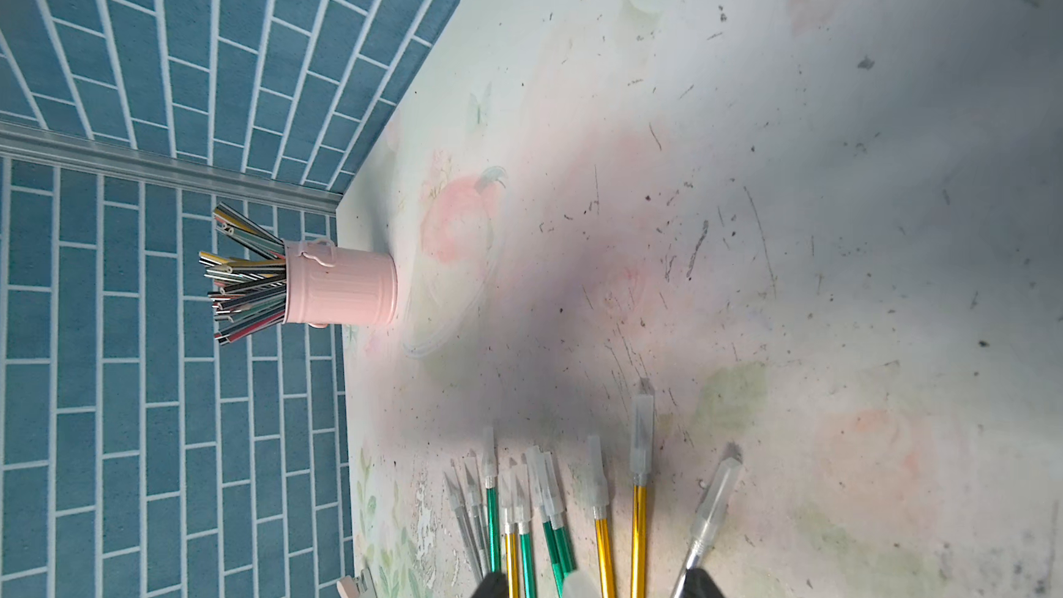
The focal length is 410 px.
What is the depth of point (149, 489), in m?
0.596
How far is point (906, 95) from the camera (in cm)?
15.2
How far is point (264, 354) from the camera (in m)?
0.705
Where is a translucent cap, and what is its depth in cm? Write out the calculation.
Position in the image: (711, 512)
Opposite edges: (699, 543), (733, 456)
Span in the image = √((733 − 699)² + (543 − 456)²) = 93 px
Physical span ≈ 4.9 cm
Distance = focal length × physical span ÷ span in the image = 410 × 4.9 ÷ 93 = 21.6 cm
